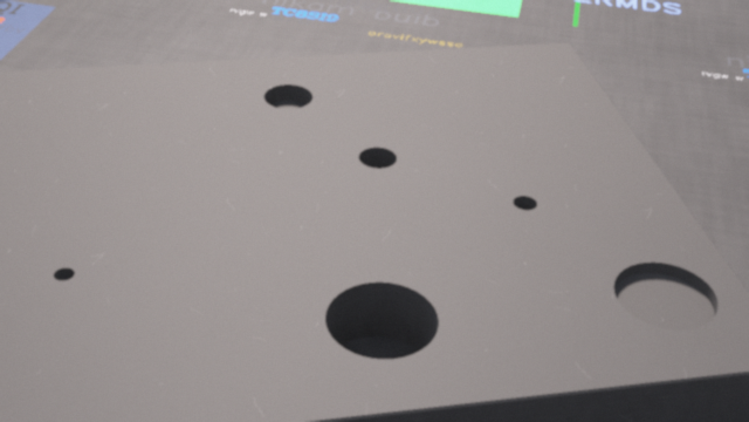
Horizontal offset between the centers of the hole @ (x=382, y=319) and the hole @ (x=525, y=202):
66 mm
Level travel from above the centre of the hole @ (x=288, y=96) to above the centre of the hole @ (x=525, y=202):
91 mm
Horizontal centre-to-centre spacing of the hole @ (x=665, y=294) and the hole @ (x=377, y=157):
96 mm
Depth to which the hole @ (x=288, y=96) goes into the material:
6 mm
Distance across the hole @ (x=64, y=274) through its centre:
5 mm
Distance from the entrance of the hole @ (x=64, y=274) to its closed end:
3 mm
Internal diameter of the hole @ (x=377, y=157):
12 mm
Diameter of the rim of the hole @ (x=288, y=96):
16 mm
